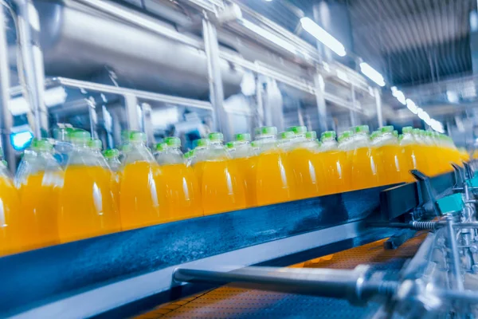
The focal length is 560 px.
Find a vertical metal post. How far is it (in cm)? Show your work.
Location: (215, 76)
Edges: (205, 16), (225, 137)
Size in pixels = √((225 − 205)² + (137 − 16)²) = 123 px
Actual size ≈ 80.0 cm
Depth = focal length × actual size ÷ size in pixels = 560 × 80.0 ÷ 123 = 364.2 cm
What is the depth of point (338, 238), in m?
2.208
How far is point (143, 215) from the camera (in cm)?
196.9
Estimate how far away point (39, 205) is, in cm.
186.9
